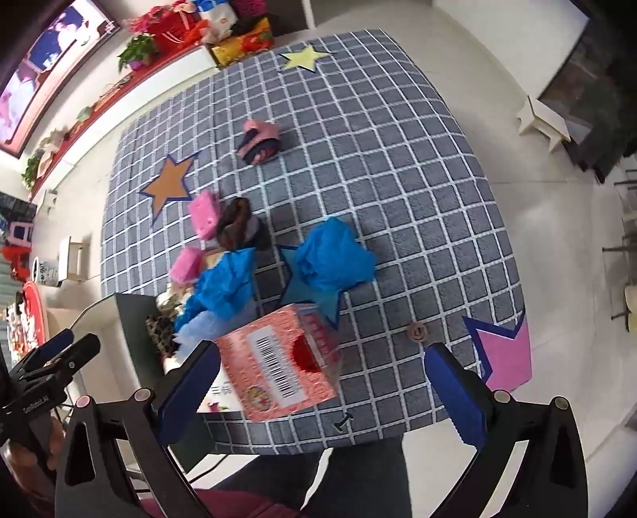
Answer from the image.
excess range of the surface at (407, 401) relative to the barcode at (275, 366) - 4.5 in
